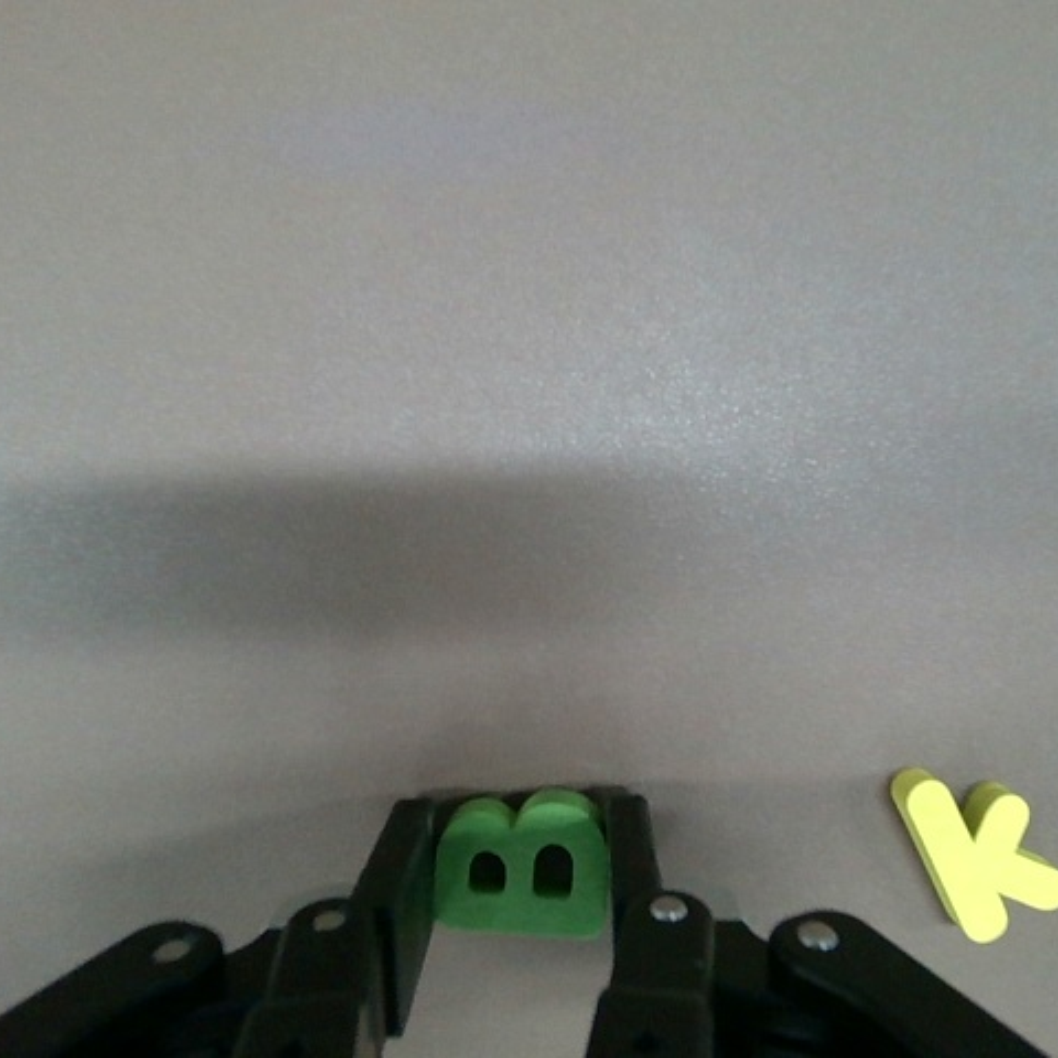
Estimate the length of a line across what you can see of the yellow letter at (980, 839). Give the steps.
Physical span ≈ 2.2 cm
Edges: (925, 867), (1031, 814)
Span in pixels = √((1031 - 925)² + (867 - 814)²) = 119 px
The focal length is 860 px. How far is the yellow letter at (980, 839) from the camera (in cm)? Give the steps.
Depth = focal length × physical span / span in pixels = 860 × 2.2 / 119 = 15.9 cm
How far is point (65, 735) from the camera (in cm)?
15.3
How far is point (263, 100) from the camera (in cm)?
15.0
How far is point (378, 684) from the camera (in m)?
0.156
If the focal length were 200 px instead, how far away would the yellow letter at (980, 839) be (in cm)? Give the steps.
Depth = focal length × physical span / span in pixels = 200 × 2.2 / 119 = 3.7 cm
